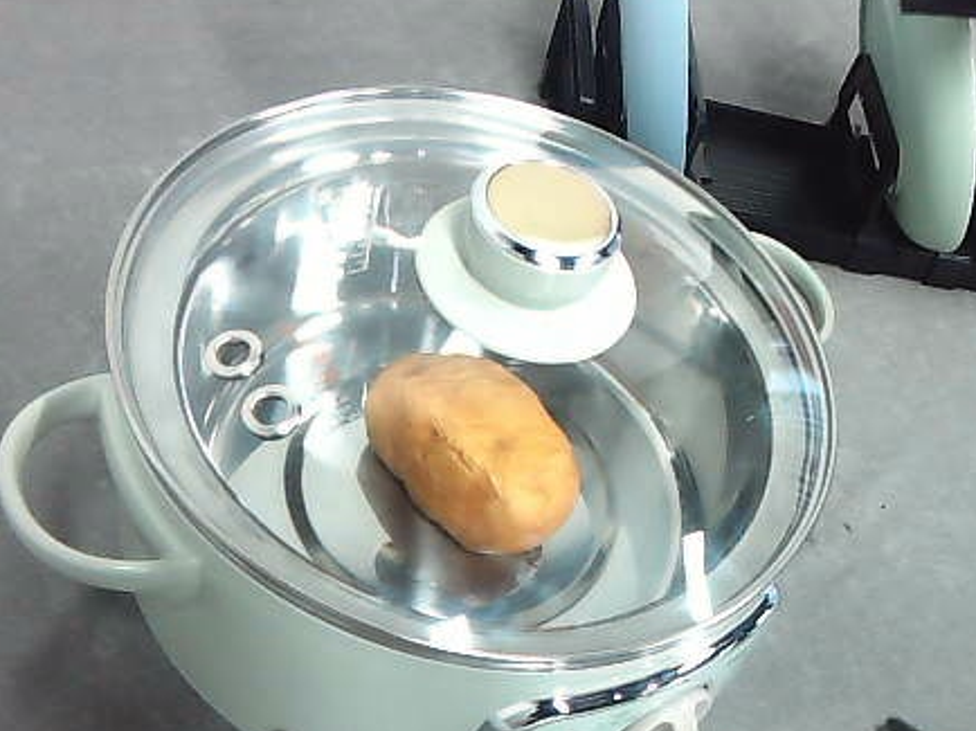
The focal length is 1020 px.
Which would be easier to squeeze onto a nearly full shelf, the potato or the lid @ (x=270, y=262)?
=> the potato
Suppose the right arm holds the potato and the left arm holds the lid, each across its width. Which arm has its fingers farther apart, left arm or right arm?
=> left arm
With the camera held level facing south, which way from centre lies the lid, west or east?
=> east
Scanning the image column by column from right to left, which do you reach first, the potato or the lid?
=> the potato
